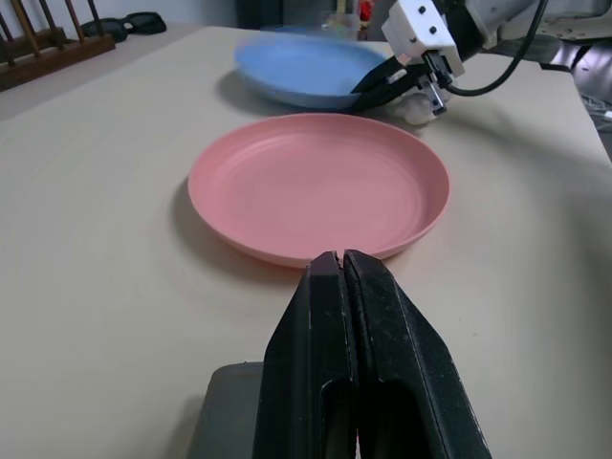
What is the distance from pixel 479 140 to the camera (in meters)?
0.360

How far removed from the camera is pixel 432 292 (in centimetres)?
22.1

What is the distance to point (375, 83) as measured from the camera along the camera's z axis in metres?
0.378

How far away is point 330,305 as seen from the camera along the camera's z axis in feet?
0.233

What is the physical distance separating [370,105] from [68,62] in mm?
451

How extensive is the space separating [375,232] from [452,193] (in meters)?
0.081

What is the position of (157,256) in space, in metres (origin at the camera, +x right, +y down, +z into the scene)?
(-0.096, 0.016, 0.243)

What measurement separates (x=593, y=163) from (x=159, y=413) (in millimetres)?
388

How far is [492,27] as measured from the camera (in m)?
0.334

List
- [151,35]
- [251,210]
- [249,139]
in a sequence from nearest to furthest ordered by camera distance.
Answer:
[251,210] < [249,139] < [151,35]

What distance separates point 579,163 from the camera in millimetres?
334

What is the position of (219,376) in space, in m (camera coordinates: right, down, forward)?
(-0.039, 0.064, 0.168)

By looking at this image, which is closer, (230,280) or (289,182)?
(230,280)

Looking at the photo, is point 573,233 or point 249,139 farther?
point 249,139

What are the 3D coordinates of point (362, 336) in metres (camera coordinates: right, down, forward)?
(0.009, 0.018, 0.065)

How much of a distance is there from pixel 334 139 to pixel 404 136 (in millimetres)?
63

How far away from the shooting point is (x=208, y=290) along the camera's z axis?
0.727 ft

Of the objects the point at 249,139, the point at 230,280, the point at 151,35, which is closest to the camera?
the point at 230,280

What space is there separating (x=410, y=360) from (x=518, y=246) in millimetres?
228

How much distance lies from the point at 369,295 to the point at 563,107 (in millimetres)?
477

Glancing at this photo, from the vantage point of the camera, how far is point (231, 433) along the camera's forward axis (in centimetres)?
14.3

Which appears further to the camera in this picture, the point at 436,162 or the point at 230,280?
the point at 436,162

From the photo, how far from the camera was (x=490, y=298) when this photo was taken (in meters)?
0.218
